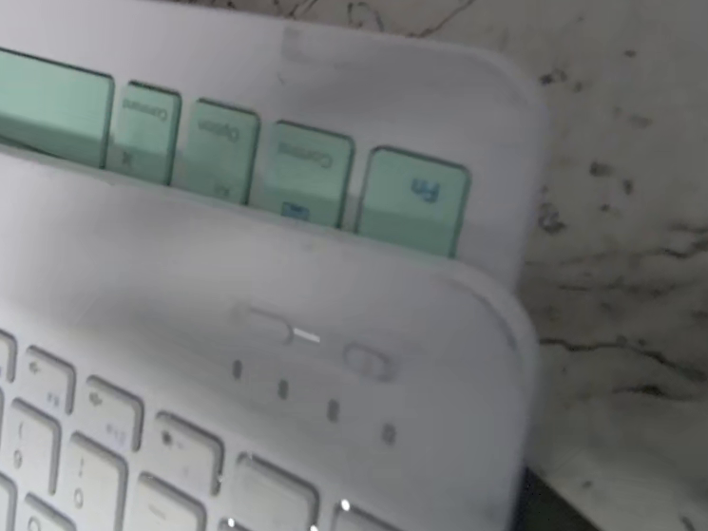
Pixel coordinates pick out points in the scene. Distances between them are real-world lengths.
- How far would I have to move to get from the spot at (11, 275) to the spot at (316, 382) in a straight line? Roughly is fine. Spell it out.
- seven centimetres
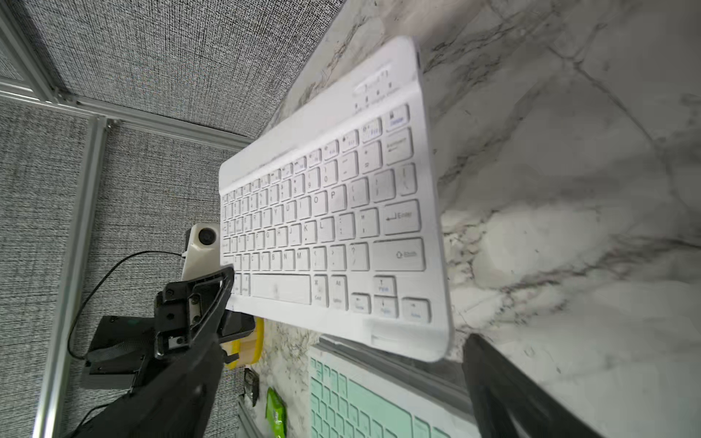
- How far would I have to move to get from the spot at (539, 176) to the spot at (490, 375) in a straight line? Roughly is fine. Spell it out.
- fourteen centimetres
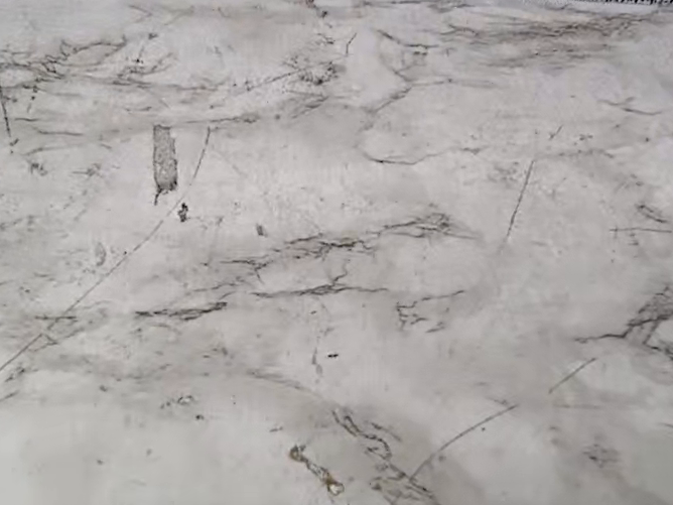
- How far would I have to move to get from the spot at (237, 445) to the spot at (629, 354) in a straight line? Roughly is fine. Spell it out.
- fourteen centimetres
